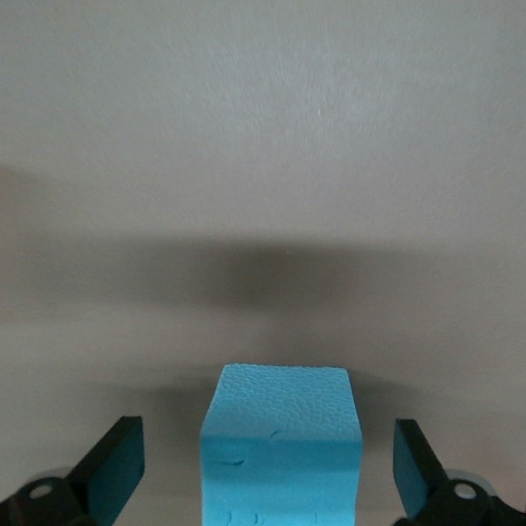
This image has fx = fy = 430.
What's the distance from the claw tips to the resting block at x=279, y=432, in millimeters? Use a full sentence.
Measured at the fingertips, my distance to the resting block at x=279, y=432 is 14 mm.
